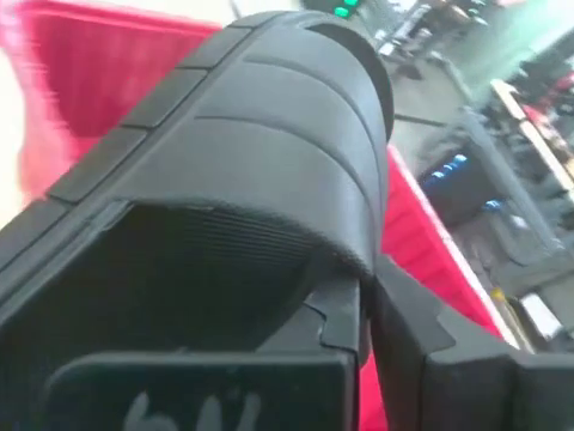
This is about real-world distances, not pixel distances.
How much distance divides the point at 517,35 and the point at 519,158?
200.4cm

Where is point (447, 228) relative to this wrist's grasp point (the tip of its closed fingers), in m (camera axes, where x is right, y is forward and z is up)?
(1.232, 2.816, -0.079)

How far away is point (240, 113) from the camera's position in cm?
9.5

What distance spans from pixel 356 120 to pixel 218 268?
0.195 feet

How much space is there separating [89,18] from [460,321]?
47.5cm

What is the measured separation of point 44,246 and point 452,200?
3.074m

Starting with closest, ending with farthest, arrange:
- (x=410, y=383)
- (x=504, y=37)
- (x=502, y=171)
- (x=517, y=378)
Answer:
(x=517, y=378), (x=410, y=383), (x=502, y=171), (x=504, y=37)

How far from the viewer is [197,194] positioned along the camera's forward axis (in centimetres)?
8.2

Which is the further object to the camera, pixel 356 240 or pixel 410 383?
pixel 356 240

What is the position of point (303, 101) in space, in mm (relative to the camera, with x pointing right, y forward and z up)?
(4, 103, 30)

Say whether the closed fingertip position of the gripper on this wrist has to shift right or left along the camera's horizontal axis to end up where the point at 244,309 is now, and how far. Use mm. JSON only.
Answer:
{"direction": "left", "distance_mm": 29}

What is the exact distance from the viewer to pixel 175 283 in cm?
9.3

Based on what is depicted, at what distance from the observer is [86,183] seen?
3.37 inches

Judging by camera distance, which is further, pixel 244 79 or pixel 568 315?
pixel 568 315

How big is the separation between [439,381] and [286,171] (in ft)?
0.176

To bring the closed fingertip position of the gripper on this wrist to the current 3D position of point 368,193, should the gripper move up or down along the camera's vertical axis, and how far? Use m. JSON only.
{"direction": "up", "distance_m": 0.024}

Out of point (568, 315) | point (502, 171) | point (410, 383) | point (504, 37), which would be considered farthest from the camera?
point (504, 37)

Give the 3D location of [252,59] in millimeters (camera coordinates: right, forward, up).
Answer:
(-9, 109, 43)

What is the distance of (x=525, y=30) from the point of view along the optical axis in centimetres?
391.9

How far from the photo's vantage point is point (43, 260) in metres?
0.077

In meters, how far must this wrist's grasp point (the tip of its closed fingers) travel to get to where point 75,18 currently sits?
0.436

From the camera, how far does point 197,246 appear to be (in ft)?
0.291

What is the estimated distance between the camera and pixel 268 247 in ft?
0.277

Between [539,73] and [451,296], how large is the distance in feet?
12.296

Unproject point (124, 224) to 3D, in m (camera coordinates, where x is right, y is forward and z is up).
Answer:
(-0.034, 0.085, -0.002)

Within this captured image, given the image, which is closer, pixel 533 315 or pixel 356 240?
pixel 356 240

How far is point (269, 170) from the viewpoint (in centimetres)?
8.7
